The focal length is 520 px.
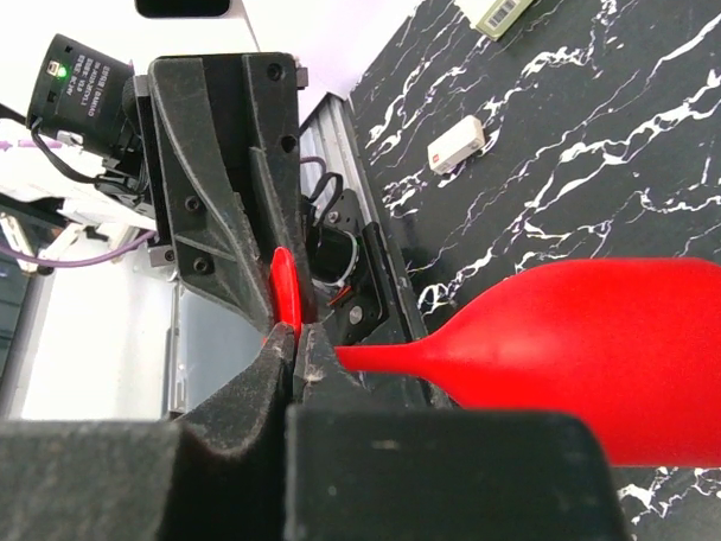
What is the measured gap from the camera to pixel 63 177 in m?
0.429

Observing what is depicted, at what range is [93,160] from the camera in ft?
1.269

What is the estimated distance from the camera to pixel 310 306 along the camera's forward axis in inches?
7.56

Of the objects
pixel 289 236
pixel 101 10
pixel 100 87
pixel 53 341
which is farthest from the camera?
pixel 53 341

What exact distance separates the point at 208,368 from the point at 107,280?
1994mm

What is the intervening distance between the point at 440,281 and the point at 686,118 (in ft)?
0.718

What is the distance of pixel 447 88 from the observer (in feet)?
1.803

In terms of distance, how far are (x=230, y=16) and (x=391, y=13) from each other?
506 mm

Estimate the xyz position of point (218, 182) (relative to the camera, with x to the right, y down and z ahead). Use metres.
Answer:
(-0.057, -0.035, 0.202)

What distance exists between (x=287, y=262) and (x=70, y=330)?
2.490m

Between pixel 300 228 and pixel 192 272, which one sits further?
pixel 192 272

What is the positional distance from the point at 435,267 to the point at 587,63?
207 millimetres

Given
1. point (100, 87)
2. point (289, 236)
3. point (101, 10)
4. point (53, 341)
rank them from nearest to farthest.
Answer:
point (289, 236) → point (100, 87) → point (101, 10) → point (53, 341)

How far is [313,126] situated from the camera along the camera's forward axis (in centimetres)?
77.9

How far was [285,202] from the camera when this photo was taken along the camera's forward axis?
208mm

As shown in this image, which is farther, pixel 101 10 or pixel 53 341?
pixel 53 341

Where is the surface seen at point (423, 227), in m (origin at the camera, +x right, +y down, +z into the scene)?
(0.062, -0.043, 0.517)

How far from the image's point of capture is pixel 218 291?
0.222 meters

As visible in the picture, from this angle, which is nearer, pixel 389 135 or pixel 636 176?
pixel 636 176

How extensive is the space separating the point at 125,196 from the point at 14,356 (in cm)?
220.6

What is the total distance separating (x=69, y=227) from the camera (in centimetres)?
55.5

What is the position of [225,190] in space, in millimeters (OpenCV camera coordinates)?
(-54, -32, 202)

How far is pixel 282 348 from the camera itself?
0.117 meters
